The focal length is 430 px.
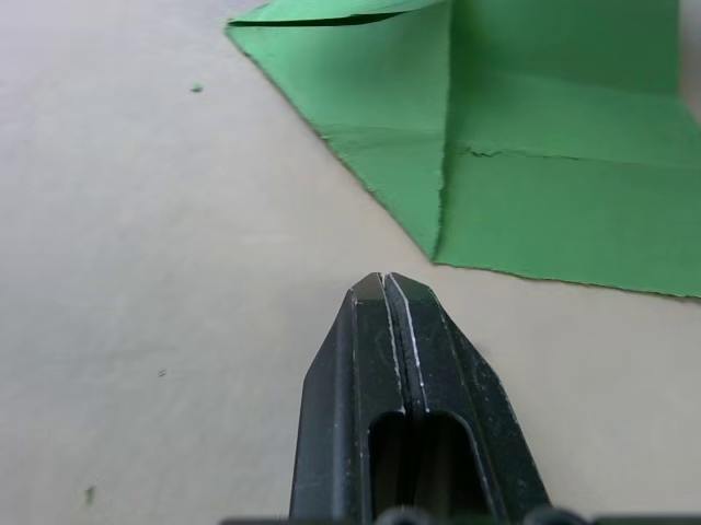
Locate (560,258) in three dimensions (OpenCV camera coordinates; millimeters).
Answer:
(54, -1, 111)

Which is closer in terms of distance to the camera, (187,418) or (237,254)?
(187,418)

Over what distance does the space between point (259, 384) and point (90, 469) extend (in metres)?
0.035

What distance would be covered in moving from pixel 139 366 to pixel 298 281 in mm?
40

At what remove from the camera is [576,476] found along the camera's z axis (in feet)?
0.303

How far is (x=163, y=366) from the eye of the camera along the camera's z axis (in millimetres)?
94

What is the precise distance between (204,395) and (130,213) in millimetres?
53

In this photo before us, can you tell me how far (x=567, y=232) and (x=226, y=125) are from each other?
0.332 feet

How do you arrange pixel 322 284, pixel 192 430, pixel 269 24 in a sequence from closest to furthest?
pixel 192 430
pixel 322 284
pixel 269 24

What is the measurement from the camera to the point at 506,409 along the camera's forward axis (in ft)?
0.204

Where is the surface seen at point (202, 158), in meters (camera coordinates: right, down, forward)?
(-0.042, -0.029, 0.122)

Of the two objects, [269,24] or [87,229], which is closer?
[87,229]

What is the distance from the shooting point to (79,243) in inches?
4.22

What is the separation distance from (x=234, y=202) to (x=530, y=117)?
3.48 inches

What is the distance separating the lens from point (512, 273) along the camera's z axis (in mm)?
109

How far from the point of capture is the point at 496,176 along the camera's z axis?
118mm

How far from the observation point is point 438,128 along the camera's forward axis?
0.120m

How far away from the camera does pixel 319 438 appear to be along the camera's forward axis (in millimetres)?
57

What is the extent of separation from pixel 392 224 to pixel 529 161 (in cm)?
4.4

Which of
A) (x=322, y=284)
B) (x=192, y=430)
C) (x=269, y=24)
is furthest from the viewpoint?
(x=269, y=24)

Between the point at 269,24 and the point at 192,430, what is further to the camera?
the point at 269,24

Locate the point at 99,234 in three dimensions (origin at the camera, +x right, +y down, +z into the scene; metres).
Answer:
(-0.064, -0.007, 0.109)

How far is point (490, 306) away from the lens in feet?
0.346
